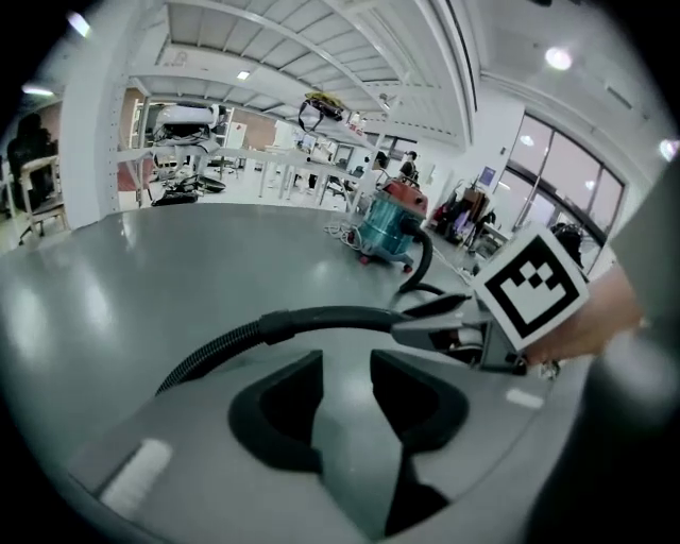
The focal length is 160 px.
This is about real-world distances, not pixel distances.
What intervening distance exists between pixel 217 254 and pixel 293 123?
155.3 cm

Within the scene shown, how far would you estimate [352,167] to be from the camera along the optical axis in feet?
18.162

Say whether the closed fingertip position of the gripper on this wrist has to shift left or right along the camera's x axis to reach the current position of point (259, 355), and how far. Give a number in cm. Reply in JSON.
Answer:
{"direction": "left", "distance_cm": 18.6}

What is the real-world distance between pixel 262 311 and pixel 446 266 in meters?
1.562

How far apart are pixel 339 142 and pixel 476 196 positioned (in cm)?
328.0

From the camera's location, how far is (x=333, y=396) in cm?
27.3

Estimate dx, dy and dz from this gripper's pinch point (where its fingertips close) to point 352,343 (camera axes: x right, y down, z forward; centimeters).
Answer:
(1.0, 14.4, 29.4)

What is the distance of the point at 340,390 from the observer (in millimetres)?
291

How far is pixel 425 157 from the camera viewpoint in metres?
3.701

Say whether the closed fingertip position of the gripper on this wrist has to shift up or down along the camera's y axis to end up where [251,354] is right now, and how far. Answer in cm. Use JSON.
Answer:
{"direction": "down", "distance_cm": 12.2}

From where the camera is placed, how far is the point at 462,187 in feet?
9.962

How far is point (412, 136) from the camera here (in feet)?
12.691

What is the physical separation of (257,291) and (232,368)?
0.226 meters

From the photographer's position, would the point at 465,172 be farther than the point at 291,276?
Yes

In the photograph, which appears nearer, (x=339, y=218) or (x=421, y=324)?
(x=421, y=324)

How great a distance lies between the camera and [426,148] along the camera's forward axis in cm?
363.5

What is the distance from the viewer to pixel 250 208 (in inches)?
34.53

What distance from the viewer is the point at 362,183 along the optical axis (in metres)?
1.611

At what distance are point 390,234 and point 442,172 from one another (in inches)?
161.60

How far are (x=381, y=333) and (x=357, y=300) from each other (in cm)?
14.5

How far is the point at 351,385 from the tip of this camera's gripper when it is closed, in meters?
0.281

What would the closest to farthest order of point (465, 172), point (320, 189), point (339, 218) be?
point (339, 218)
point (320, 189)
point (465, 172)

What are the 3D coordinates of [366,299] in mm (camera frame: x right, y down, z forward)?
(76, 108, 581)

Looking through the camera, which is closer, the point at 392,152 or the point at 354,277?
the point at 354,277

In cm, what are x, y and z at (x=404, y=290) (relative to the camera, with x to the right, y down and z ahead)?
(24.9, 8.8, 65.1)

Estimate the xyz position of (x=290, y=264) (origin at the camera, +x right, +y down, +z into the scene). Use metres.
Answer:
(-0.207, -0.022, 0.588)

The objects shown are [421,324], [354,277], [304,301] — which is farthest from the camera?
[354,277]
